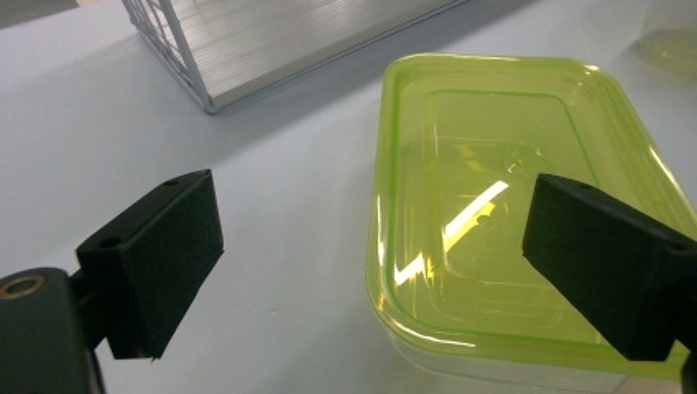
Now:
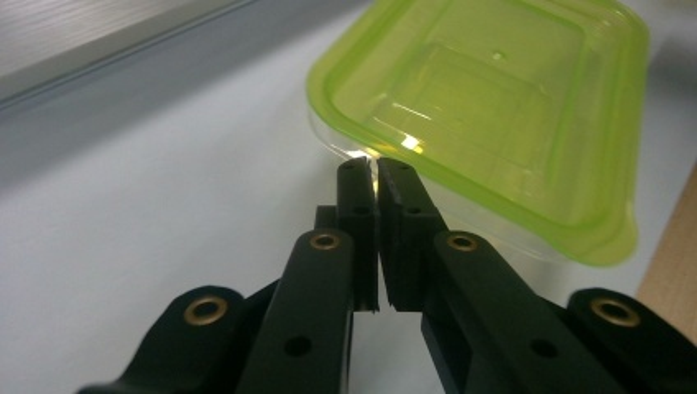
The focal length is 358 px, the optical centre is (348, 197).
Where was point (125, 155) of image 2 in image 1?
[316, 126]
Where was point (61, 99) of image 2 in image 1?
[274, 96]
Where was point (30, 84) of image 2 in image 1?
[262, 85]
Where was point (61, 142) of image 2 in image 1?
[277, 118]
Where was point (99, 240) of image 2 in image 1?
[306, 171]
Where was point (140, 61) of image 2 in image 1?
[319, 73]
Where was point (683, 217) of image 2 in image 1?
out of view
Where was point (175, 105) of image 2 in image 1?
[343, 98]
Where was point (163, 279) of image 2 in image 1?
[347, 194]
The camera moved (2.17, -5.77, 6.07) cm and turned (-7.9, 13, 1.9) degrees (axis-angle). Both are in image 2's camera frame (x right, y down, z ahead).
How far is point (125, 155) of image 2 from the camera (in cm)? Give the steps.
Same point in image 1: (316, 126)
Lens distortion: small
With the camera's turn undone = (316, 126) rotated by (7.9, -13, -1.9) degrees = (224, 70)
Disparity in x = 224 − 125 = 99 px
Pixels from centre = 224 − 348 = -124 px
Depth = (focal length × move right − pixels from centre × move ahead) ÷ disparity = (358 × 2.17 − (-124) × 6.07) ÷ 99 = (776.86 − (-752.68)) ÷ 99 = 1529.54 ÷ 99 = 15.4 cm
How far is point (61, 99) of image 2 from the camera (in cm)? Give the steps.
Same point in image 1: (274, 96)
Lens distortion: small
With the camera's turn undone = (274, 96) rotated by (7.9, -13, -1.9) degrees = (172, 33)
Disparity in x = 172 − 61 = 111 px
Pixels from centre = 172 − 348 = -176 px
Depth = (focal length × move right − pixels from centre × move ahead) ÷ disparity = (358 × 2.17 − (-176) × 6.07) ÷ 111 = (776.86 − (-1068.32)) ÷ 111 = 1845.18 ÷ 111 = 16.6 cm
